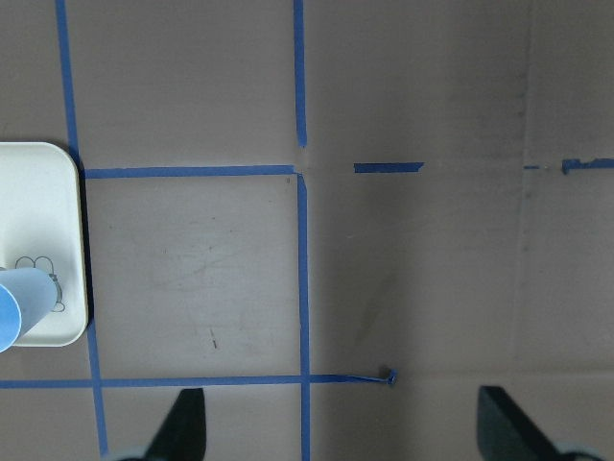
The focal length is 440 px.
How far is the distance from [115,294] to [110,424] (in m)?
0.161

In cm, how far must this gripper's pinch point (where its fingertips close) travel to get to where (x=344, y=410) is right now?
39.2

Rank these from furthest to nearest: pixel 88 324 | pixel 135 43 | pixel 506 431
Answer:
pixel 88 324
pixel 135 43
pixel 506 431

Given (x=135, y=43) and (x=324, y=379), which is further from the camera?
(x=324, y=379)

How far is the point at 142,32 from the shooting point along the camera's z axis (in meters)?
0.452

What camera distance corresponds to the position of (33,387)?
512mm

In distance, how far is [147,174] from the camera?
474mm

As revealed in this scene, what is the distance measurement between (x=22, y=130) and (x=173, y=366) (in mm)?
303

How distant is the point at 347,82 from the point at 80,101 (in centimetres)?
28.0

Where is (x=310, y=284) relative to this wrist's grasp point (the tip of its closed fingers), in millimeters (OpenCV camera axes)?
(-13, 3, 335)

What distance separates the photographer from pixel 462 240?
48.9 cm

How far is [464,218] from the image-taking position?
485 millimetres

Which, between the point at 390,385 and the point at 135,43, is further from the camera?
the point at 390,385

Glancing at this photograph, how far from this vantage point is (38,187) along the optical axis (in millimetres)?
471

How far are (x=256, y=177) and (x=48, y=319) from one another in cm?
28.4

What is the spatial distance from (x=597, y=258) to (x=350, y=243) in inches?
10.89

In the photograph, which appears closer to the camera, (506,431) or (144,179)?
(506,431)

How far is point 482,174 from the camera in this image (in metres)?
0.478

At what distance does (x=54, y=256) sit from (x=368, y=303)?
1.149 feet

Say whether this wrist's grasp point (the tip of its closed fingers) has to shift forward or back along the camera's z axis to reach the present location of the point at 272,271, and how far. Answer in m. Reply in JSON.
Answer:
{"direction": "forward", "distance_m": 0.332}

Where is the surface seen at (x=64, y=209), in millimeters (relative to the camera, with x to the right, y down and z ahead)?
(-264, -22, 475)

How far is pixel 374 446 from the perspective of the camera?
20.78 inches

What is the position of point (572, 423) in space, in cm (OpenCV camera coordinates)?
(31.1, 23.0, 52.6)

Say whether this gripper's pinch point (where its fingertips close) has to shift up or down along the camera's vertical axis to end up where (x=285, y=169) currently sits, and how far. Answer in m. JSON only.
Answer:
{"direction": "up", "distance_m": 0.123}

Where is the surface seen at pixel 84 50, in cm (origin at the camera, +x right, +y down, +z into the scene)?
(-23.2, -18.4, 45.4)

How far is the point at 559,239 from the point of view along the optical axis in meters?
0.490

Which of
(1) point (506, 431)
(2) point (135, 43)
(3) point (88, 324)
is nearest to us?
(1) point (506, 431)
